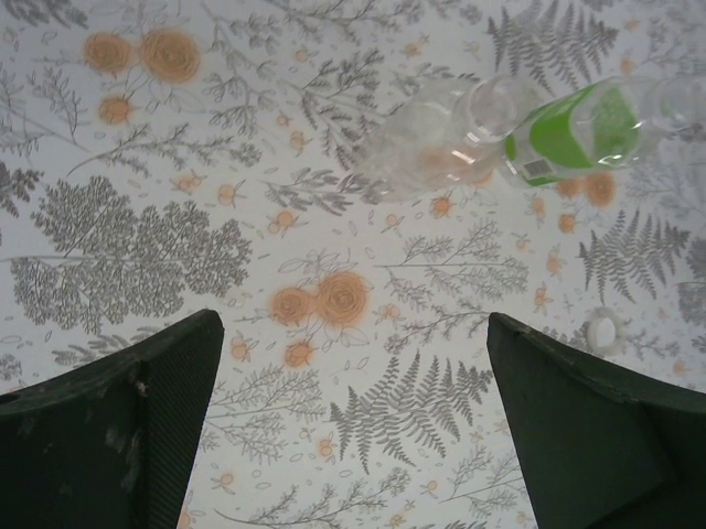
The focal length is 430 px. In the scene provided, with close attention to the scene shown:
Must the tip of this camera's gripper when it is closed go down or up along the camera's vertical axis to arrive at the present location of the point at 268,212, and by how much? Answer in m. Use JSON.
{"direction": "up", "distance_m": 0.060}

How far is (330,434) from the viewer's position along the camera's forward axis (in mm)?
352

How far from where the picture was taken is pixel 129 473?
9.1 cm

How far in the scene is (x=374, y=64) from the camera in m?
0.36

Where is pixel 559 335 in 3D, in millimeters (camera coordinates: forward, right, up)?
(422, 207, -69)

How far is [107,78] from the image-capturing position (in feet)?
0.98

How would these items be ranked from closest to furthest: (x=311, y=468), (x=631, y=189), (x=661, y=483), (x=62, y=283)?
1. (x=661, y=483)
2. (x=62, y=283)
3. (x=311, y=468)
4. (x=631, y=189)

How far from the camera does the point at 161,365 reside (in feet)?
0.34

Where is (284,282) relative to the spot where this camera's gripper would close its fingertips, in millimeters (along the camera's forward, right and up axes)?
(189, -52, 5)

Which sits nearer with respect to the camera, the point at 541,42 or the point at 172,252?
the point at 172,252

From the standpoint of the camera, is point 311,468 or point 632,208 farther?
point 632,208

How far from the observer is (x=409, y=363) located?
0.37m

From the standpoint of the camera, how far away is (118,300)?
0.30 m

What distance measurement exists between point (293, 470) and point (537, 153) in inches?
12.51

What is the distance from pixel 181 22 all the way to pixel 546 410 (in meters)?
0.34

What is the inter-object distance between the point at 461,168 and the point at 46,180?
0.27 metres

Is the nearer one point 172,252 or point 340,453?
point 172,252

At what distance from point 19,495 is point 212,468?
29.1 centimetres

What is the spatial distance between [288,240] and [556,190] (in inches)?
10.49

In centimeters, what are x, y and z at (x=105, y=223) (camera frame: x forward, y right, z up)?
(30.0, -17.0, 3.0)

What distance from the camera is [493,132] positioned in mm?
225

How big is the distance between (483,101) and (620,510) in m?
0.19

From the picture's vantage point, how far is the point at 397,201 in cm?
36.6

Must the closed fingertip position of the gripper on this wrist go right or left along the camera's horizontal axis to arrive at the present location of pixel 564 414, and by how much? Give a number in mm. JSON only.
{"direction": "right", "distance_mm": 45}

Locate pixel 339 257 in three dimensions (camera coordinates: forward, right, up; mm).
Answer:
(352, -8, 7)

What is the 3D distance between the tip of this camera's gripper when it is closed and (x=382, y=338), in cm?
22.1

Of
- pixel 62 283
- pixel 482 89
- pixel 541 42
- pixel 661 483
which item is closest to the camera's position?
pixel 661 483
